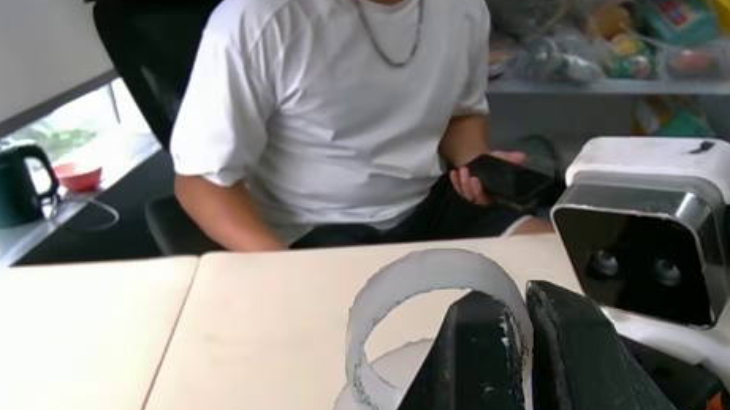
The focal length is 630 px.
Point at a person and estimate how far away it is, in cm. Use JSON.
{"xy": [344, 65], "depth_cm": 87.1}
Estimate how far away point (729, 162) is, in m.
0.153
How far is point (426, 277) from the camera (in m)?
0.094
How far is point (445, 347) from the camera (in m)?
0.079
